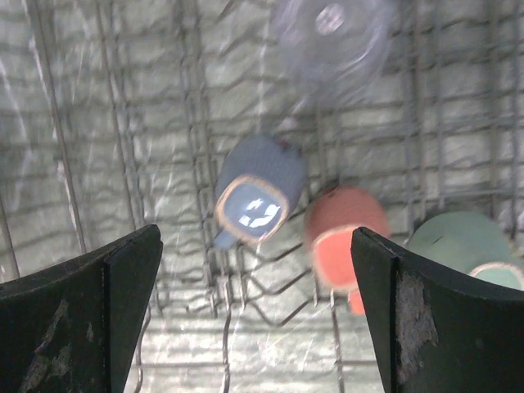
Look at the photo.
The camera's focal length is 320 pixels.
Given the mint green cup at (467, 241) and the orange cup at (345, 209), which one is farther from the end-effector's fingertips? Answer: mint green cup
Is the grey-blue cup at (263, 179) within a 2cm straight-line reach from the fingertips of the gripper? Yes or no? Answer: no
